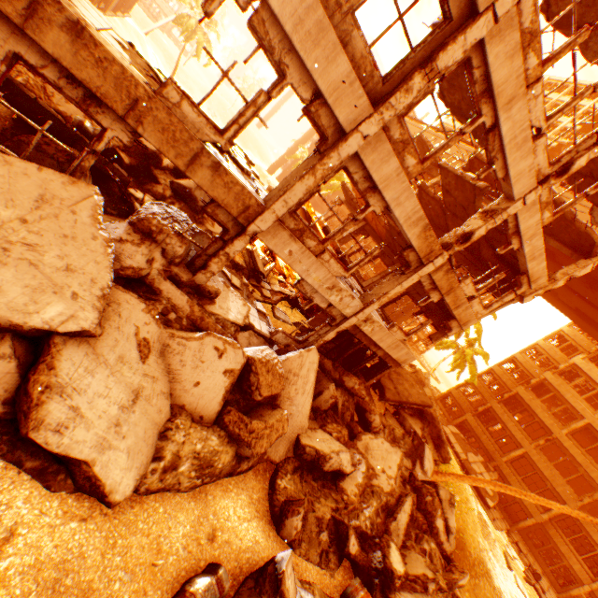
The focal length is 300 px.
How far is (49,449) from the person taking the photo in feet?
12.9

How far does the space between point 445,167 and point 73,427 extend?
15018 mm

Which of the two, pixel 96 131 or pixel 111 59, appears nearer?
pixel 111 59

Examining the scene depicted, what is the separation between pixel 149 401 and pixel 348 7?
779 cm

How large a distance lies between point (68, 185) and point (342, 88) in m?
5.23

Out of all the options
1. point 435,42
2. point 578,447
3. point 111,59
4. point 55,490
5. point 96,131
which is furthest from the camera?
point 578,447

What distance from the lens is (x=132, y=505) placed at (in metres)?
4.86

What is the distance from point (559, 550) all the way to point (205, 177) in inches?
1722

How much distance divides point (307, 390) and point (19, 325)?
705cm

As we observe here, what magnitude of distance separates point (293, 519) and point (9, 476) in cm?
531

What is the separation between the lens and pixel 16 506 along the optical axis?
3.63 m

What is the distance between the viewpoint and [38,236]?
14.5ft

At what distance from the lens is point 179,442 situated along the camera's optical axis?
18.9ft

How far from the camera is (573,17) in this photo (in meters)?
6.10

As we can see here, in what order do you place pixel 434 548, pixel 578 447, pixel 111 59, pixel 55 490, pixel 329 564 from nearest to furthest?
pixel 55 490 < pixel 111 59 < pixel 329 564 < pixel 434 548 < pixel 578 447

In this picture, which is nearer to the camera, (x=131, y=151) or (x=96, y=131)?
(x=96, y=131)

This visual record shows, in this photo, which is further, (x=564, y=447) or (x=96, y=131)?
(x=564, y=447)

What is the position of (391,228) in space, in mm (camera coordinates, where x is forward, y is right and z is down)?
(14445, 4492, -3408)

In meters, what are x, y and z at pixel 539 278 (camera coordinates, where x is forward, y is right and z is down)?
(11.75, 9.46, -0.79)

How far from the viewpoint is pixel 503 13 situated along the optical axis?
5520 mm

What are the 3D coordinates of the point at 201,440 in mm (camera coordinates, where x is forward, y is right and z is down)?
(6055, -1977, 2867)

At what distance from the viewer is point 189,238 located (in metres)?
7.17

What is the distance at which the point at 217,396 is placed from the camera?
22.3ft
